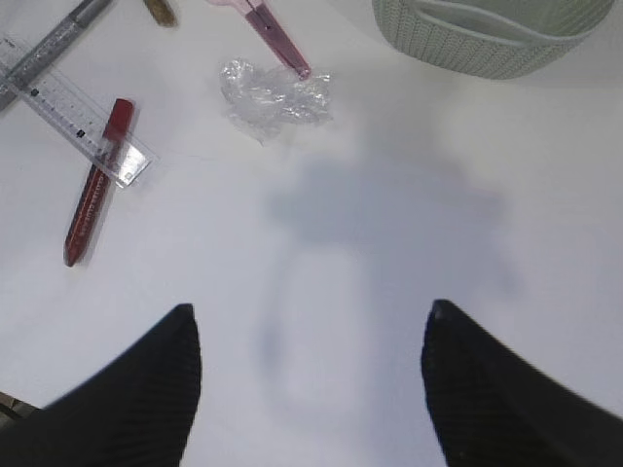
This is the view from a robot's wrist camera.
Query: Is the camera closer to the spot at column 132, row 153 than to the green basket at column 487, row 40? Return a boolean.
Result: False
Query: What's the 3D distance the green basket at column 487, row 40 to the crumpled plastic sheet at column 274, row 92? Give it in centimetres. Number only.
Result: 15.9
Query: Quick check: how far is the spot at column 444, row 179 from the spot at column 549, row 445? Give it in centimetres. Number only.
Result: 31.1
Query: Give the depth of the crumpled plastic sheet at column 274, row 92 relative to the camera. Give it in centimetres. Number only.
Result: 37.4
